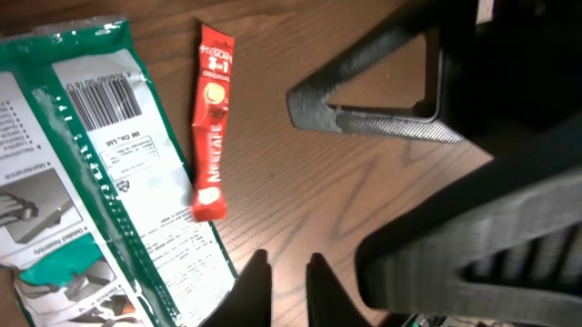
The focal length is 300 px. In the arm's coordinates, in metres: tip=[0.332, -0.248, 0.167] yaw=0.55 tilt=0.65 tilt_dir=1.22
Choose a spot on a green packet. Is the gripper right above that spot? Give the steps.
Green packet: pixel (110, 253)
Spot straight below the gripper: (187, 193)
Offset right in the picture ≈ -0.054 m
Offset up in the picture ≈ -0.037 m
Picture right, in the arm's axes = (cos(yaw), sin(yaw)) = (cos(0.55), sin(0.55)) = (0.853, 0.523)
Picture up, in the arm's axes = (-sin(yaw), cos(yaw)) = (-0.523, 0.853)
Move = offset right * picture right + offset up * picture up = -0.054 * (0.853, 0.523) + (-0.037) * (-0.523, 0.853) = (-0.027, -0.060) m
New position = tip + move = (0.332, -0.248) + (-0.027, -0.060) = (0.305, -0.308) m
Distance to move = sqrt((-0.027)^2 + (-0.060)^2) = 0.066 m
Lined up (within 0.02 m)? 0.066 >= 0.02, so no
